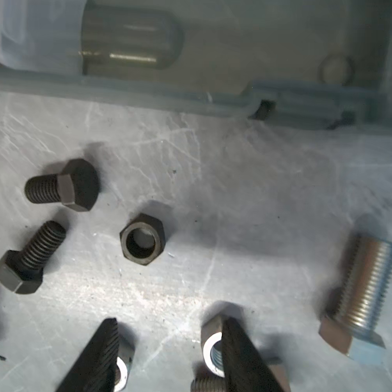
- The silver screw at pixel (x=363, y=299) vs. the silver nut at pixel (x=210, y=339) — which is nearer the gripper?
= silver nut
